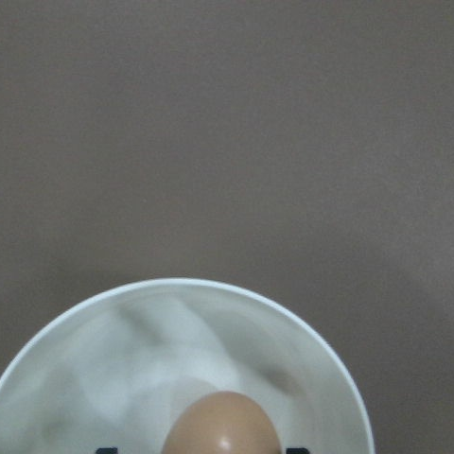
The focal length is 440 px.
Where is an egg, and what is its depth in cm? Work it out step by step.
Location: (225, 423)
Endpoints: (175, 422), (270, 422)
Apparent size = 270 - 175 = 95 px
Physical size ≈ 3.4 cm
Distance = focal length * physical size / apparent size = 440 * 3.4 / 95 = 15.7 cm
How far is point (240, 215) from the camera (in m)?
0.175
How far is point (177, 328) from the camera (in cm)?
17.0
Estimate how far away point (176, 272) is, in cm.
17.4
